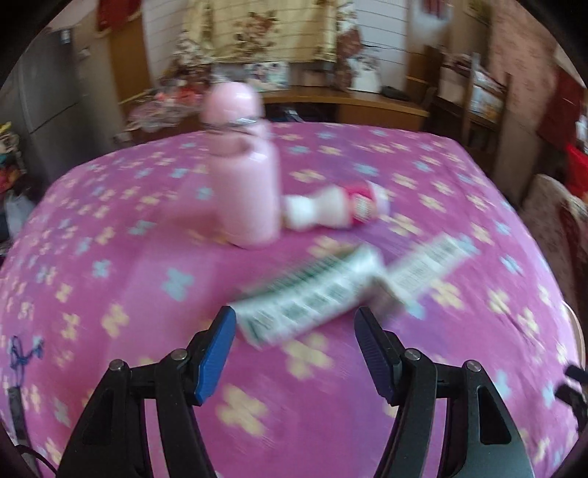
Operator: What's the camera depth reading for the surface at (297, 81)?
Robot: Roughly 44.6 inches.
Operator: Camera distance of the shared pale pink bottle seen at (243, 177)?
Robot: Somewhere near 7.1 inches.
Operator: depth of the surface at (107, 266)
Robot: Maybe 9.1 inches.
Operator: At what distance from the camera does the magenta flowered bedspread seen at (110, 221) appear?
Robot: Estimated at 11.5 inches.
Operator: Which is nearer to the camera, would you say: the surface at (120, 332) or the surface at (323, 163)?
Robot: Should be the surface at (120, 332).
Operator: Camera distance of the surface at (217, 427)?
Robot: About 5.1 inches from the camera.
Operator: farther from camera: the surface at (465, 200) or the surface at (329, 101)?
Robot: The surface at (329, 101).
